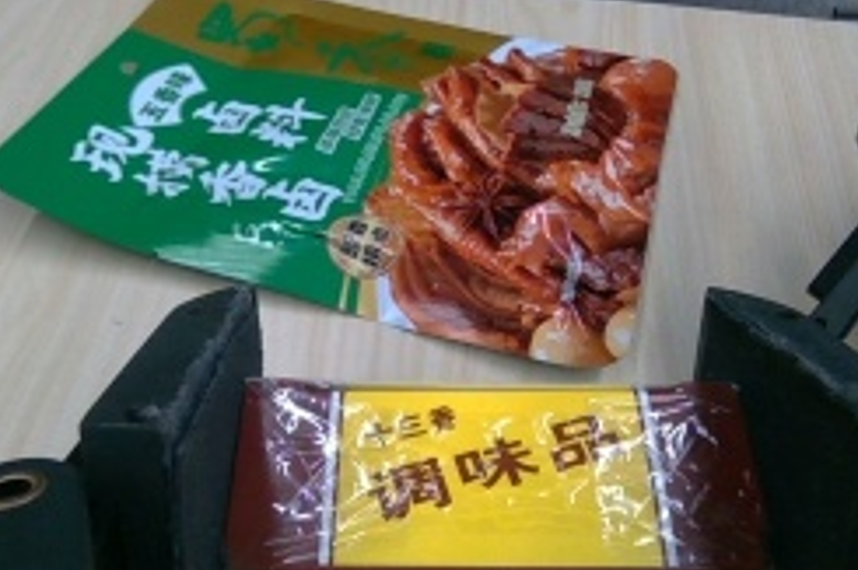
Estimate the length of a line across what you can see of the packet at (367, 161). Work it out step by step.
Actual size ≈ 22.9 cm
Edge pixels: (59, 96), (648, 220)
Apparent size = √((648 − 59)² + (220 − 96)²) = 602 px
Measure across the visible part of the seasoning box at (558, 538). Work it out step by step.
Actual size ≈ 5.8 cm
Edge pixels: (229, 535), (764, 540)
Apparent size = √((764 − 229)² + (540 − 535)²) = 535 px
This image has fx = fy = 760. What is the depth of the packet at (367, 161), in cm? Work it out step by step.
Depth = focal length × actual size / apparent size = 760 × 22.9 / 602 = 28.9 cm
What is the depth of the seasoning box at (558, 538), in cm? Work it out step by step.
Depth = focal length × actual size / apparent size = 760 × 5.8 / 535 = 8.2 cm
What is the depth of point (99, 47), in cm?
34.0
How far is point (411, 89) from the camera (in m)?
0.31
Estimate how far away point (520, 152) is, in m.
0.29
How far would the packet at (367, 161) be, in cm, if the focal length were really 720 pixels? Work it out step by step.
Depth = focal length × actual size / apparent size = 720 × 22.9 / 602 = 27.4 cm
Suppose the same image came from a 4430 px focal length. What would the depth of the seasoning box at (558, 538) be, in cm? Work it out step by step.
Depth = focal length × actual size / apparent size = 4430 × 5.8 / 535 = 48.0 cm
